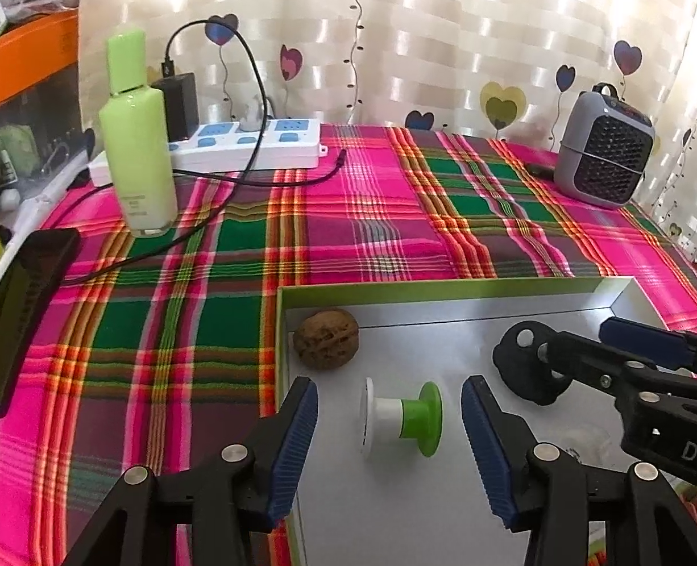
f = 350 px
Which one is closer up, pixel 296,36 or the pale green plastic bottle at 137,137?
the pale green plastic bottle at 137,137
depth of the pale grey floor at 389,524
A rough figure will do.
about 12 centimeters
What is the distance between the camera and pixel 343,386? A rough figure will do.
about 17 centimeters
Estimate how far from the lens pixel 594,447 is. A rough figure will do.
about 14 centimeters
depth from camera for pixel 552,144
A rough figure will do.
about 46 centimeters
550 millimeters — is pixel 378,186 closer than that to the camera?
yes
